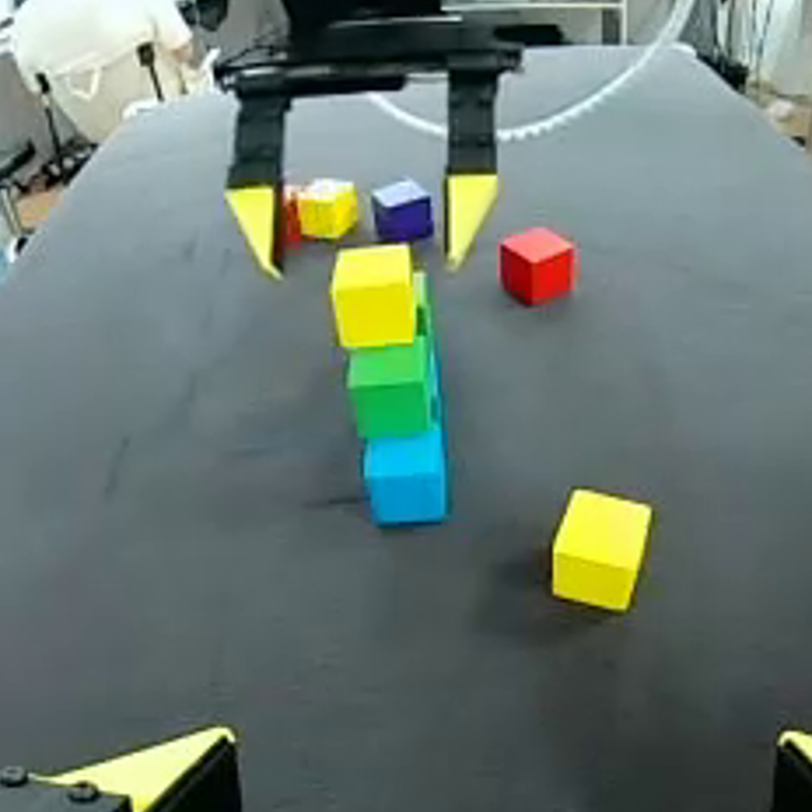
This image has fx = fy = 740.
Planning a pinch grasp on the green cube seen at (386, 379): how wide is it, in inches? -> That'd be about 1.3 inches.
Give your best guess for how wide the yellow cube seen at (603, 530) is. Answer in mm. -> About 33 millimeters across.
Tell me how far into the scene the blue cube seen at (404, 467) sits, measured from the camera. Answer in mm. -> The blue cube seen at (404, 467) sits about 293 millimeters away.
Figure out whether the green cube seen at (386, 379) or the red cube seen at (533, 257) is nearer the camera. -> The green cube, it seems.
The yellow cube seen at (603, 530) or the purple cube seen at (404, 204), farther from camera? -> I'd go with the purple cube.
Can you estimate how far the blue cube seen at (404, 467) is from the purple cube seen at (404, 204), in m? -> Around 0.231 meters.
